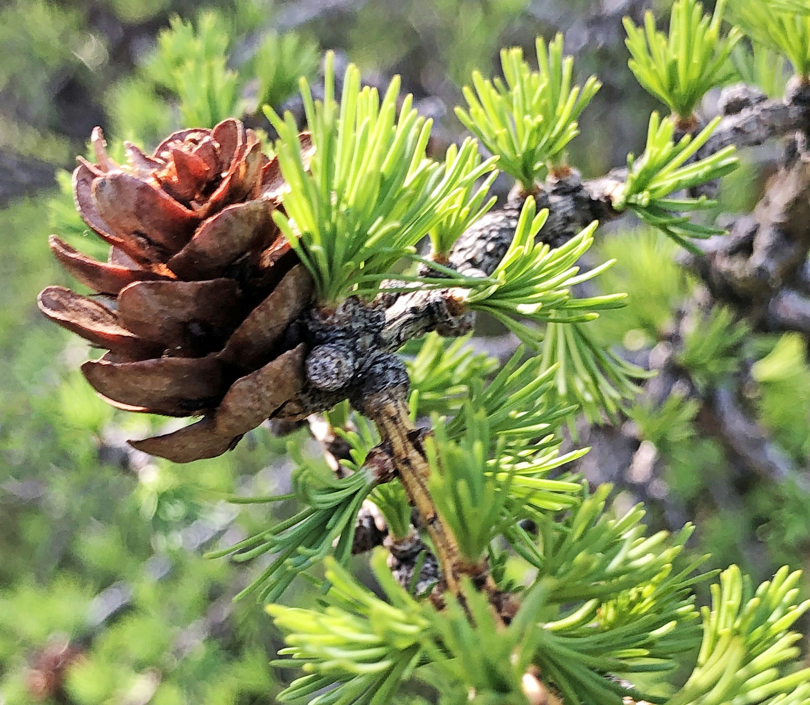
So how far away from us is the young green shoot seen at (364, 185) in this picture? 6.1 centimeters
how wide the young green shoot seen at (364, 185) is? 1.6 centimeters
